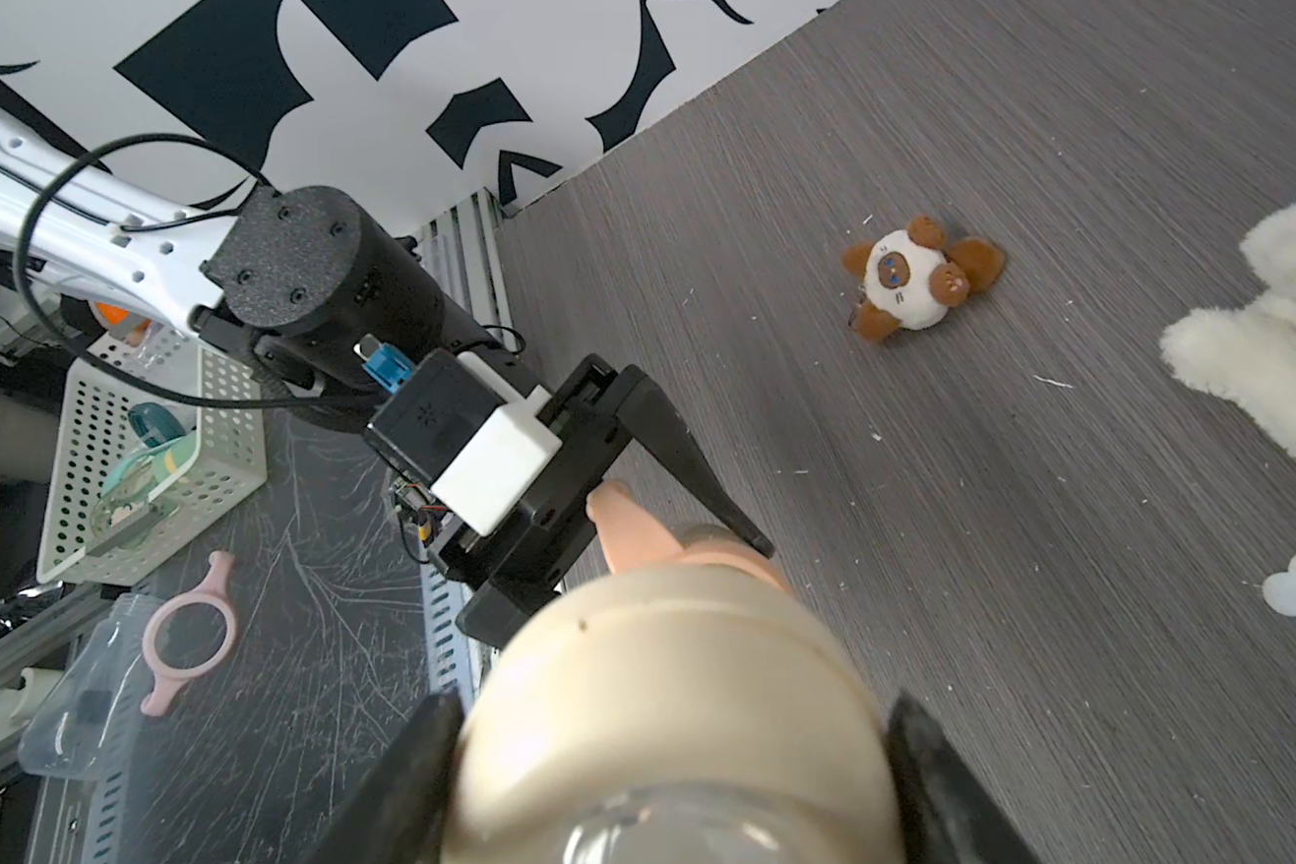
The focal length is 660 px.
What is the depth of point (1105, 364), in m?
0.426
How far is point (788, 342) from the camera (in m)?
0.528
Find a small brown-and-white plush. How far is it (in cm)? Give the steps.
Pixel: (922, 276)
Endpoints: (864, 297), (990, 242)
Apparent size = √((990 − 864)² + (297 − 242)²) = 137 px
Actual size ≈ 10.1 cm
Depth = focal length × actual size ÷ apparent size = 660 × 10.1 ÷ 137 = 48.7 cm
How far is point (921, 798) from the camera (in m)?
0.080
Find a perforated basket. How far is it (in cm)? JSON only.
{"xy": [220, 476], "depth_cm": 66.6}
